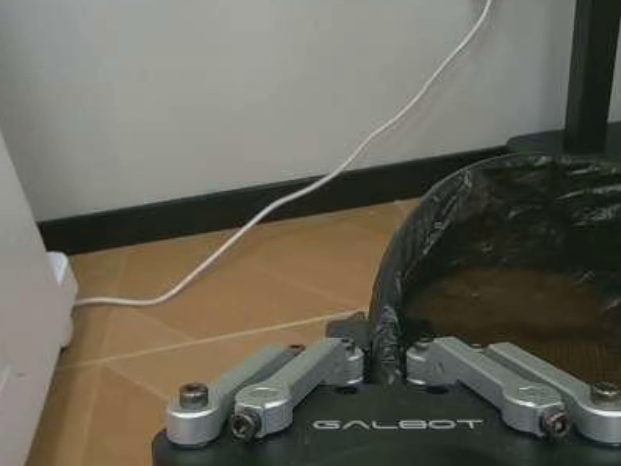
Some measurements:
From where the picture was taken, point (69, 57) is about 29.9 inches away.
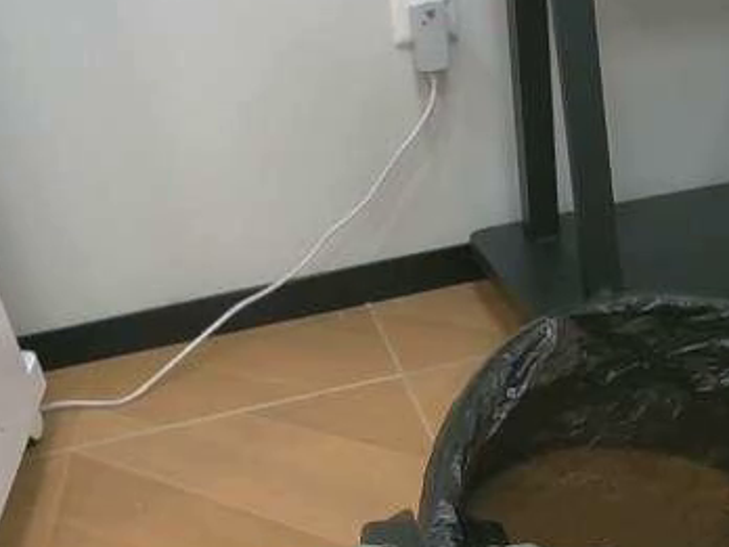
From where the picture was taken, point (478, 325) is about 43.2 inches away.
